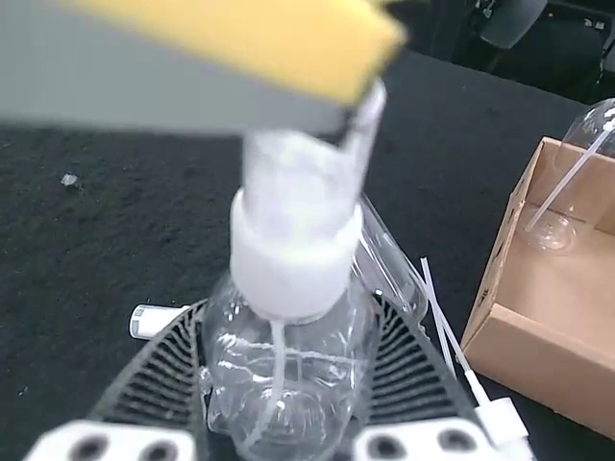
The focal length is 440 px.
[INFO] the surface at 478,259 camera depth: 27 cm
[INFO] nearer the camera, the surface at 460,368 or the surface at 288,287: The surface at 288,287
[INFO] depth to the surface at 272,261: 8 cm
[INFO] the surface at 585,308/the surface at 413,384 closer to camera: The surface at 413,384
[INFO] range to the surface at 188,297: 24 cm
